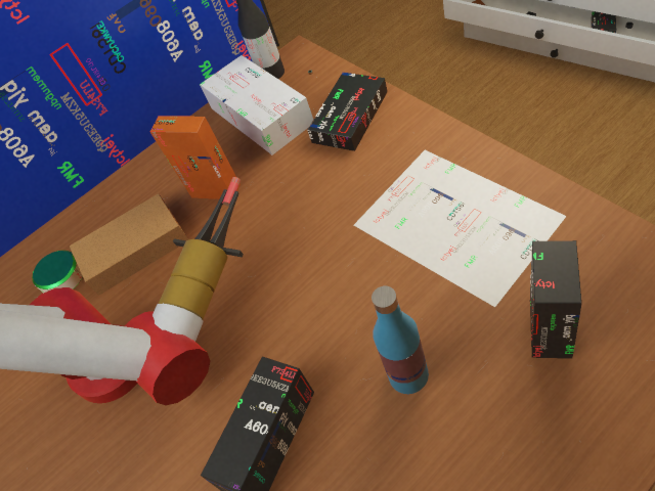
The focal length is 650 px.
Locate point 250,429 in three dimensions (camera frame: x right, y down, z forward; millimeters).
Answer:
(-103, 247, 875)

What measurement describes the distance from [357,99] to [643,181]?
102.5cm

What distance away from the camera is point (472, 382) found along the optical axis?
929 millimetres

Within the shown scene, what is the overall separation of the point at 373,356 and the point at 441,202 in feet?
1.031

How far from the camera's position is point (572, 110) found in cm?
204.8

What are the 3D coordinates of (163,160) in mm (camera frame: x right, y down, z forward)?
(-340, -178, 1364)

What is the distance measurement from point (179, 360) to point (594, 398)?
580mm

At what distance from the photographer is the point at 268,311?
1.084 metres

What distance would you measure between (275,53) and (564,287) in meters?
0.857

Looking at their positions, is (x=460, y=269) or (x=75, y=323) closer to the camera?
(x=75, y=323)

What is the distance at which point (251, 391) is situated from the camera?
0.907 metres

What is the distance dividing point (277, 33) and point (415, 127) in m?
1.581

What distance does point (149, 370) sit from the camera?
2.998 ft

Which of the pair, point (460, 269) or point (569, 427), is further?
point (460, 269)

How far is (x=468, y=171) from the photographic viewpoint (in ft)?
3.801

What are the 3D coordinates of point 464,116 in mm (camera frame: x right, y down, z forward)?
(459, -435, 2145)

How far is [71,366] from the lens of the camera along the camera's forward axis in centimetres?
87.8

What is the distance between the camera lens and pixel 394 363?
0.861 m

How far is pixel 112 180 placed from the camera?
53.67 inches

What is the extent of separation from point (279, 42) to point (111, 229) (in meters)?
1.620
